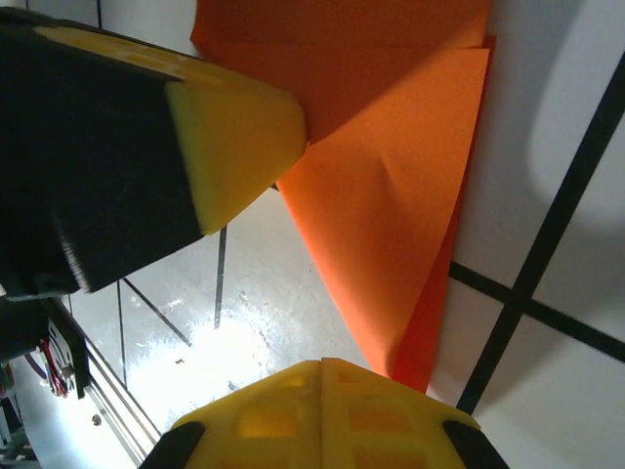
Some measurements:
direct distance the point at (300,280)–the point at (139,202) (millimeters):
58
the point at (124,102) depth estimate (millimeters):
75
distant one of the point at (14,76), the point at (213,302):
point at (213,302)
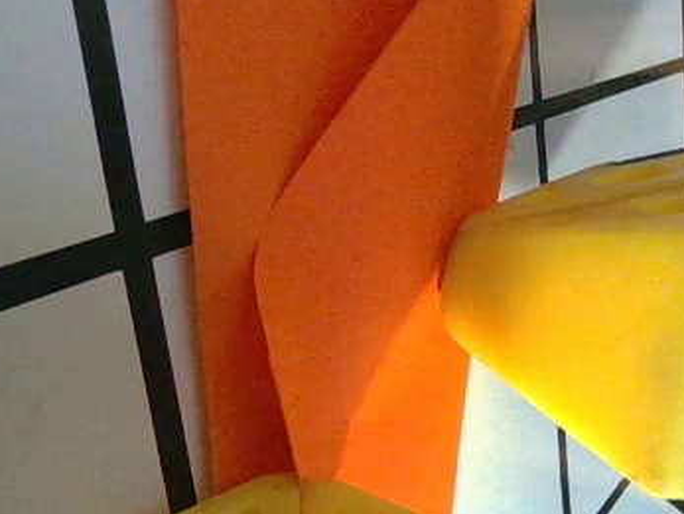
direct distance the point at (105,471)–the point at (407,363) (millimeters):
49
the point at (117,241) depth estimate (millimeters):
79
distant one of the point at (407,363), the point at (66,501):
point at (407,363)
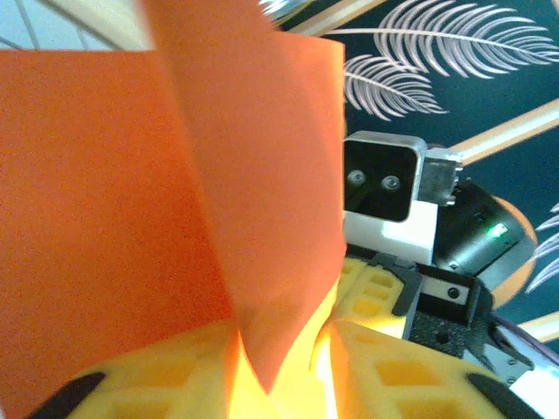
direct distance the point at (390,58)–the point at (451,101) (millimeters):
140
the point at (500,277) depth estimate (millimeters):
234
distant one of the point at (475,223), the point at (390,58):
point at (390,58)
